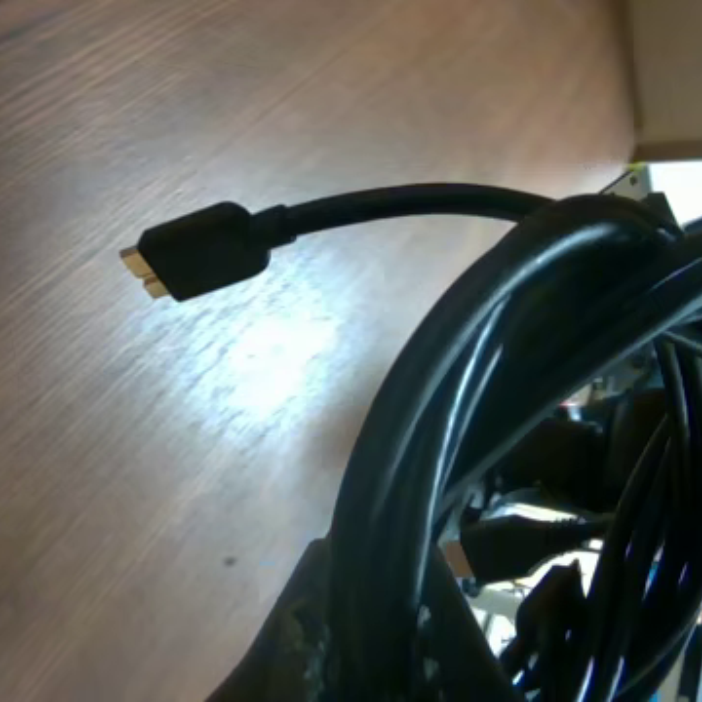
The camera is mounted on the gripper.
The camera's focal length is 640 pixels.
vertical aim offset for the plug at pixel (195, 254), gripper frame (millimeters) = 29 up
